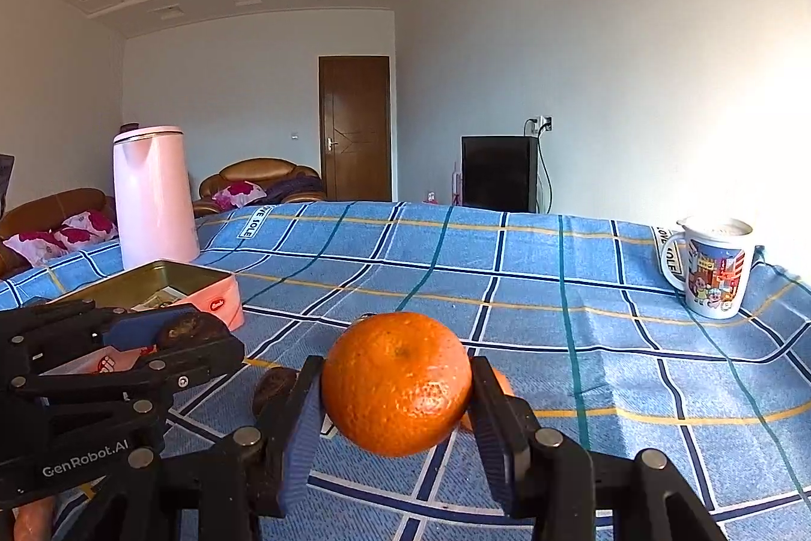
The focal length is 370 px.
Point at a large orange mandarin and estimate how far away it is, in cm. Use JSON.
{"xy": [394, 386], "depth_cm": 9.4}
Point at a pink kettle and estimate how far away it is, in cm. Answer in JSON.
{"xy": [154, 207], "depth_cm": 45.1}
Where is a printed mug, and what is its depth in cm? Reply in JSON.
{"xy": [708, 261], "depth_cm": 27.5}
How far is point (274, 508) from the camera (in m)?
0.059
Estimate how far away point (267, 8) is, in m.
3.400
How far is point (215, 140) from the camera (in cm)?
379.7
